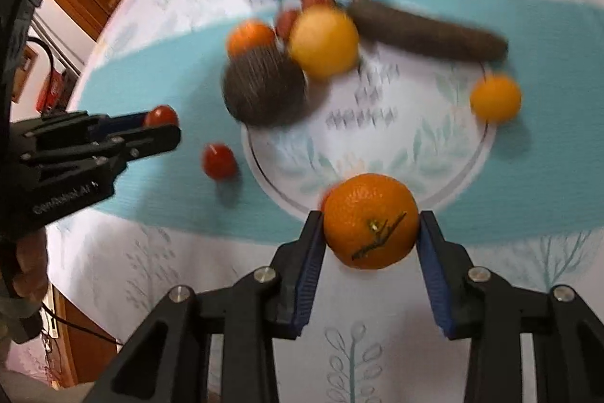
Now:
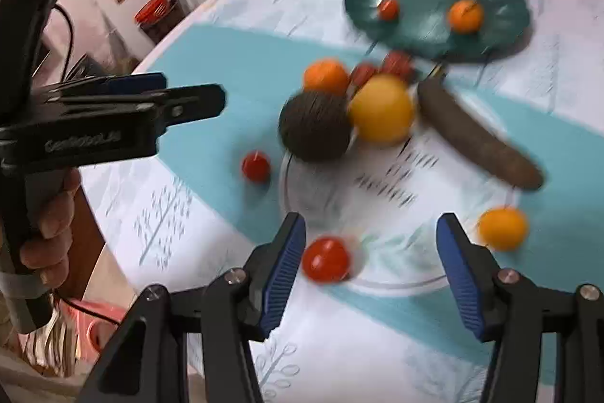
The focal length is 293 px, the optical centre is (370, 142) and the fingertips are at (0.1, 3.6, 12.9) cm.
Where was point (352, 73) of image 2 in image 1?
[275, 25]
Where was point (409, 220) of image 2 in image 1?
[403, 134]
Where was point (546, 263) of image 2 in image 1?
[549, 118]
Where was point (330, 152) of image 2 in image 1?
[290, 105]
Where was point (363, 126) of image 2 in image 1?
[311, 67]
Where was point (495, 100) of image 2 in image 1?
out of view
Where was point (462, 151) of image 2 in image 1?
[417, 51]
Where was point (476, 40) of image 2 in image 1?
out of view
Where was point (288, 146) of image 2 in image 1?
[243, 120]
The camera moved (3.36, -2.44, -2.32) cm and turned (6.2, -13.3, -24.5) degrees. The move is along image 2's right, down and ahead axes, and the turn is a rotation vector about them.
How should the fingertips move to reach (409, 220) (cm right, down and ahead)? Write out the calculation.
In image 1: (403, 134)
Lens distortion: small
Without the rotation = (403, 134) rotated by (-6.2, 13.3, 24.5) degrees = (467, 196)
Shift in x = 467 - 409 = 58 px
Pixels from centre = 467 - 370 = 97 px
Depth = (focal length * move right - pixels from centre * move ahead) / shift = (293 * 3.36 - 97 * (-2.32)) / 58 = (984.48 - (-225.04)) / 58 = 1209.52 / 58 = 20.9 cm
Right of the camera = (x - centre x) * depth / focal length = (409 - 370) * 20.9 / 293 = 2.8 cm
Down from the camera = (y - centre y) * depth / focal length = (220 - 142) * 20.9 / 293 = 5.6 cm
From the fingertips = (right, down, depth) - fingertips = (2.8, 5.6, 20.9) - (0.1, 3.6, 12.9) = (2.7, 2.0, 8.0) cm
Between the fingers? no
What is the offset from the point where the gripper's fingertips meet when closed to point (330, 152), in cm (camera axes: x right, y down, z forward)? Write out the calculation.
In image 1: (290, 105)
Lens distortion: small
Without the rotation = (290, 105) rotated by (-6.2, 13.3, 24.5) degrees = (373, 122)
Shift in x = 373 - 330 = 43 px
Pixels from centre = 373 - 370 = 3 px
Depth = (focal length * move right - pixels from centre * move ahead) / shift = (293 * 3.36 - 3 * (-2.32)) / 43 = (984.48 - (-6.96)) / 43 = 991.44 / 43 = 23.1 cm
Right of the camera = (x - centre x) * depth / focal length = (330 - 370) * 23.1 / 293 = -3.2 cm
Down from the camera = (y - centre y) * depth / focal length = (152 - 142) * 23.1 / 293 = 0.8 cm
From the fingertips = (right, down, depth) - fingertips = (-3.2, 0.8, 23.1) - (0.1, 3.6, 12.9) = (-3.3, -2.8, 10.2) cm
Between the fingers? no
